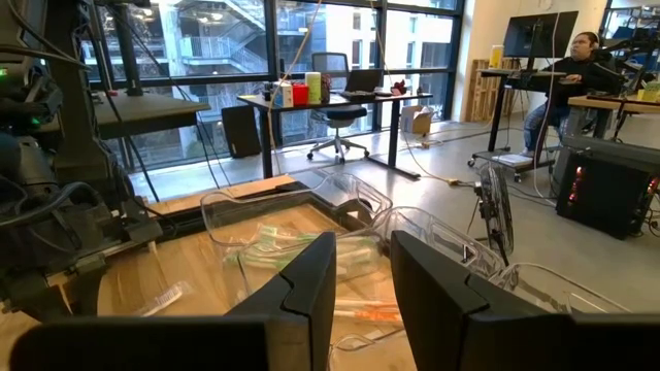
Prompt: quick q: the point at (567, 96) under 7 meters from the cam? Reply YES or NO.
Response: YES

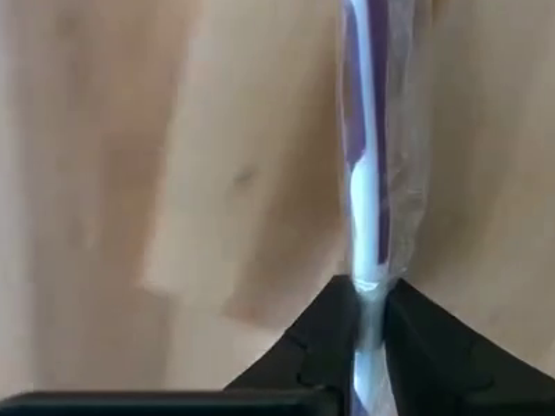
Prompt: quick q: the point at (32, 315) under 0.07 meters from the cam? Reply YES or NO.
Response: NO

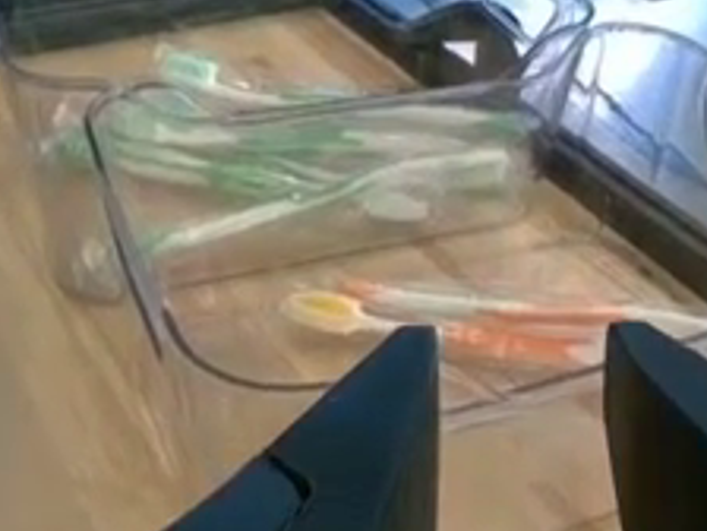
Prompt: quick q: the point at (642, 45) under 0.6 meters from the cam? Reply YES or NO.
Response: YES

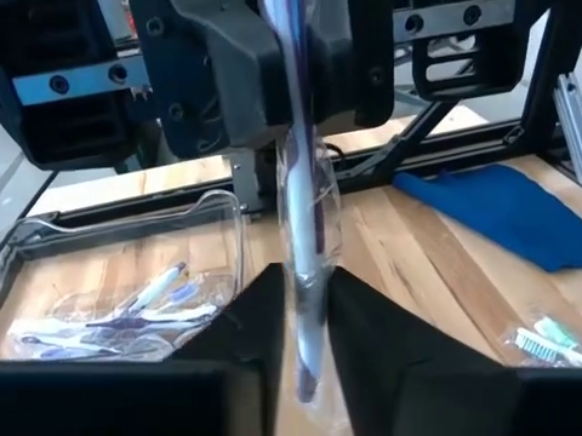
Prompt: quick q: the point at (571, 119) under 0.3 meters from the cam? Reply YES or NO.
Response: NO

